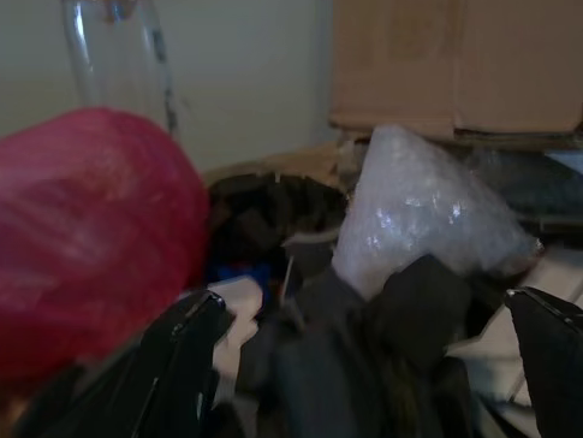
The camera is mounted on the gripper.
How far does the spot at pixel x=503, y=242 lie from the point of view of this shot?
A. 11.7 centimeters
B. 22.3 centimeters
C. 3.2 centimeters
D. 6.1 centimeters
B

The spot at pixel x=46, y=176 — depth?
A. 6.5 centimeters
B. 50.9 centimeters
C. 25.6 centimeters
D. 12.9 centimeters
C

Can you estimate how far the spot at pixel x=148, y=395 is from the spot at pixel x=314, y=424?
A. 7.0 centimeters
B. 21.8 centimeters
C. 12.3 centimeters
A

